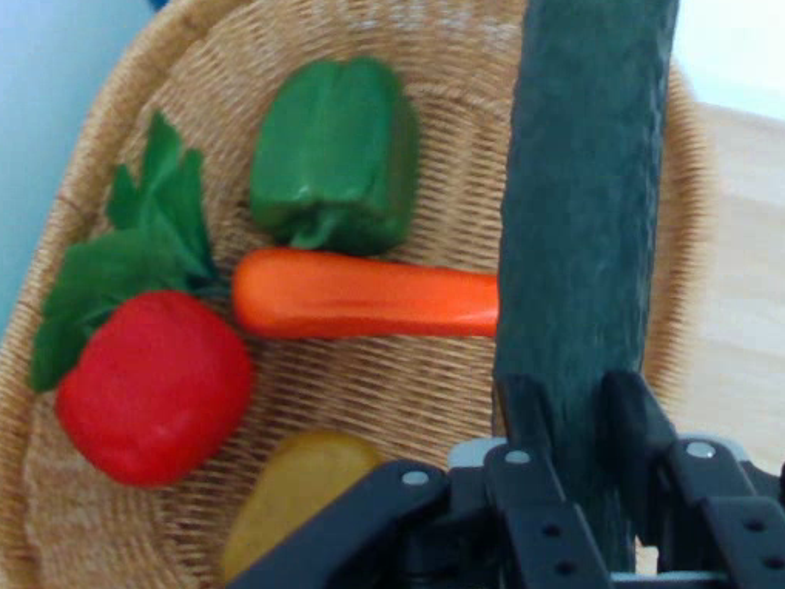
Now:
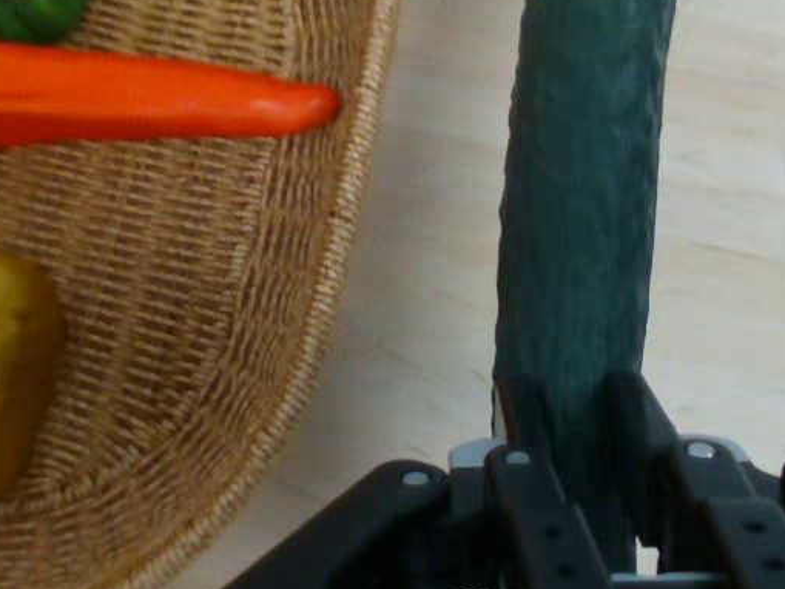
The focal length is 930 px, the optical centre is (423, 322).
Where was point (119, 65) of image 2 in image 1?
[446, 279]
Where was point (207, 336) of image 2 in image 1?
hidden
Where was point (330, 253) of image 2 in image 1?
hidden
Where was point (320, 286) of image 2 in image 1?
hidden
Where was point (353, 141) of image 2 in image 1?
[672, 368]
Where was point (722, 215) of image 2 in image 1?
out of view
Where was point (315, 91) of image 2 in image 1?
hidden
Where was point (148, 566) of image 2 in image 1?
out of view
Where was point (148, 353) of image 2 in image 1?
hidden
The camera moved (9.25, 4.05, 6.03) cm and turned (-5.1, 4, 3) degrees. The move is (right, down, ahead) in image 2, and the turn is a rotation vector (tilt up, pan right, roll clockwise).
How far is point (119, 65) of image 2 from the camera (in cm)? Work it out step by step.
In image 1: (446, 279)
Lens distortion: small
Corrected for the turn = (446, 279) rotated by (5.1, -4, -3) degrees = (376, 196)
Disparity in x = 376 − 119 = 257 px
Pixels from centre = 376 − 423 = -47 px
Depth = (focal length × move right − pixels from centre × move ahead) ÷ disparity = (930 × 9.25 − (-47) × 6.03) ÷ 257 = (8602.5 − (-283.41)) ÷ 257 = 8885.91 ÷ 257 = 34.6 cm
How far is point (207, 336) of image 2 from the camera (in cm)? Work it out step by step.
In image 1: hidden, so can't triangulate
Depth ≈ 36.1 cm
